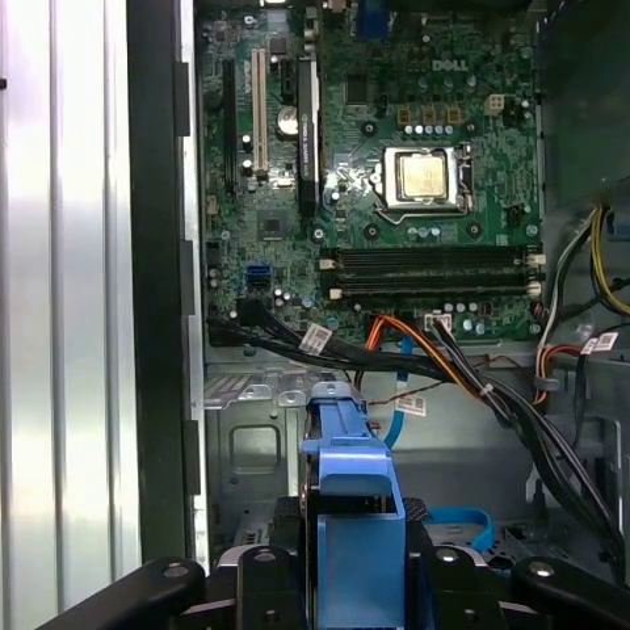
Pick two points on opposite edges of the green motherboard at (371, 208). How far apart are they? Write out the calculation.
Physical size ≈ 20.4 cm
Opposite edges: (368, 37), (374, 311)
Apparent size = sqrt((374 - 368)^2 + (311 - 37)^2) = 274 px
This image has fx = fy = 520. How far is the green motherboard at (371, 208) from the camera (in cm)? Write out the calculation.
Distance from the camera = focal length * physical size / apparent size = 520 * 20.4 / 274 = 38.7 cm
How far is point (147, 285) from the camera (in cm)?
21.7
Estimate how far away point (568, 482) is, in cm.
28.2
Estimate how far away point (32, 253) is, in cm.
39.0
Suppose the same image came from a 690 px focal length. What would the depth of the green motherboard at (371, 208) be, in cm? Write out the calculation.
Distance from the camera = focal length * physical size / apparent size = 690 * 20.4 / 274 = 51.4 cm
